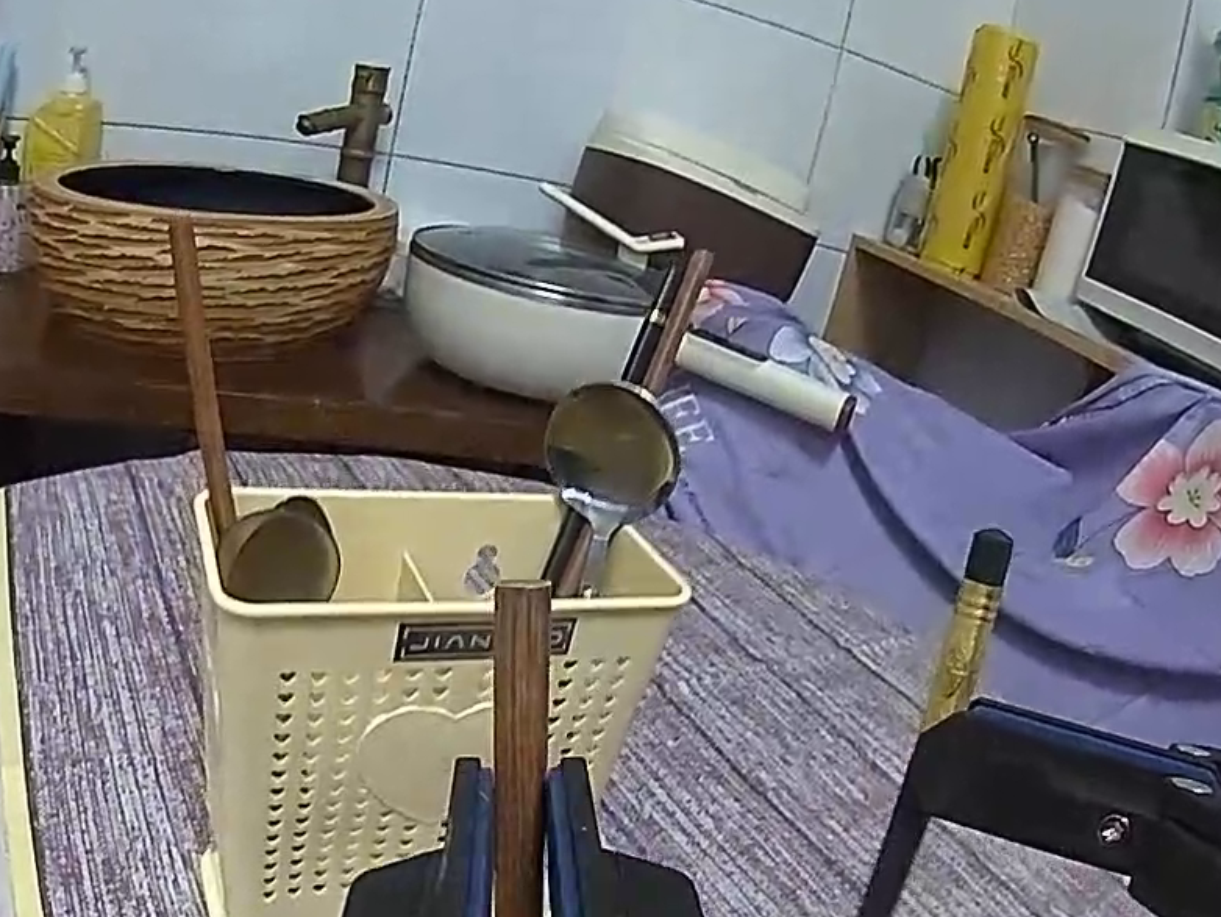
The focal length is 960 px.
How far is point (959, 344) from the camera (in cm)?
128.6
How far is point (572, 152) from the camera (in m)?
1.210
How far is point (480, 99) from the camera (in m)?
1.153
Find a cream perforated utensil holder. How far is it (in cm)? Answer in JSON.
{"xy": [344, 711], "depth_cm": 26.2}
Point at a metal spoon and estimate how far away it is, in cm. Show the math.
Pixel: (612, 450)
Edges: (559, 490), (673, 484)
Size in the image = sqrt((673 - 559)^2 + (490 - 484)^2) = 114 px
Actual size ≈ 3.8 cm
Distance from the camera = focal length * actual size / size in the image = 960 * 3.8 / 114 = 32.0 cm
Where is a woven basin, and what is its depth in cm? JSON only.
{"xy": [292, 252], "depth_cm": 80.5}
